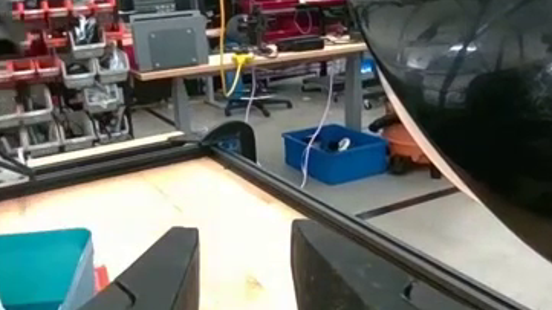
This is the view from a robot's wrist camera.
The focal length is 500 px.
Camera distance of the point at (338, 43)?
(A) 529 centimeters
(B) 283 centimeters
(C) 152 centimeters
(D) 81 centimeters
(B)
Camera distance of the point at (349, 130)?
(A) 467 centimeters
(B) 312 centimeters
(B)
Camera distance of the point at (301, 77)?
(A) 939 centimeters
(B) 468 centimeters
(B)
